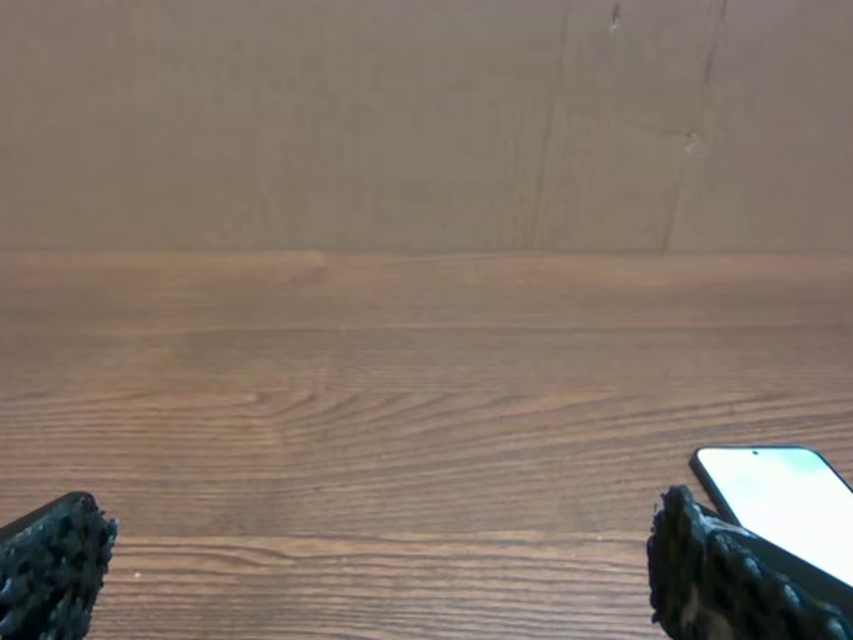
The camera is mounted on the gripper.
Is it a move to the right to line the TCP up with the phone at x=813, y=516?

Yes

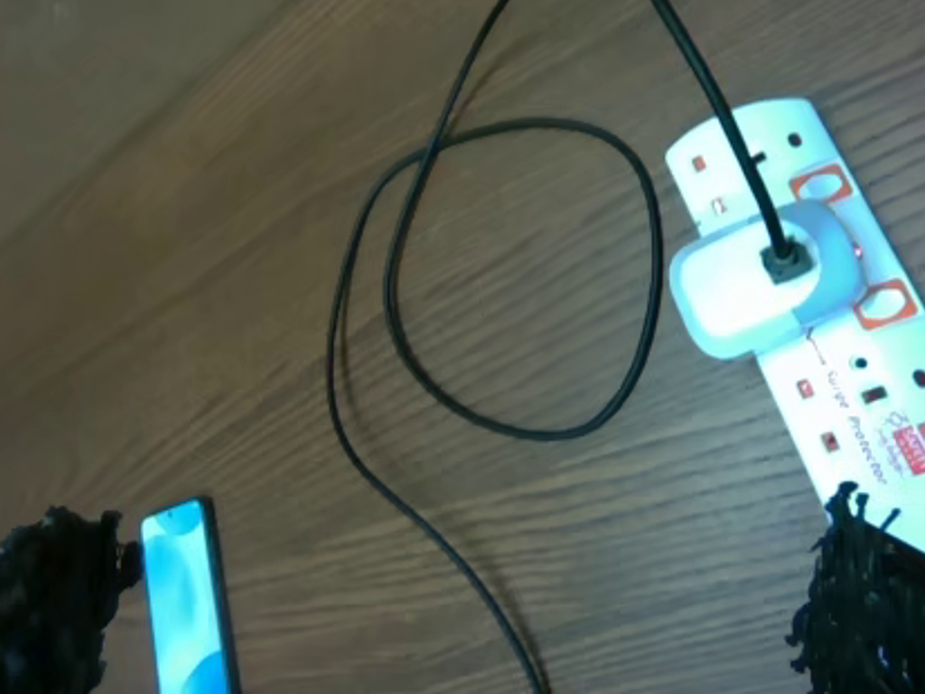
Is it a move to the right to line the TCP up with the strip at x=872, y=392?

Yes

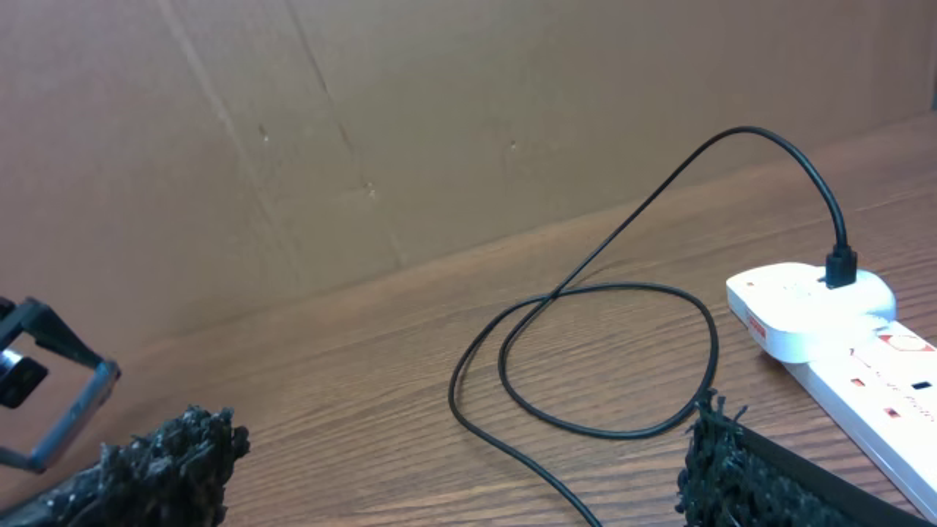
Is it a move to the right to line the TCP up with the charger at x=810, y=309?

Yes

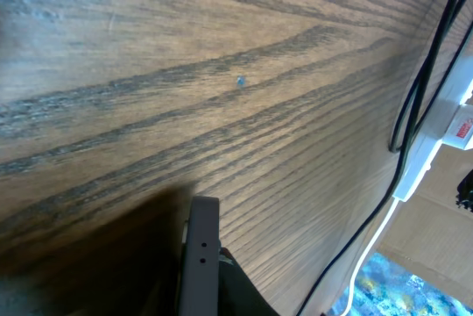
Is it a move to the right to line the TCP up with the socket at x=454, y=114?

Yes

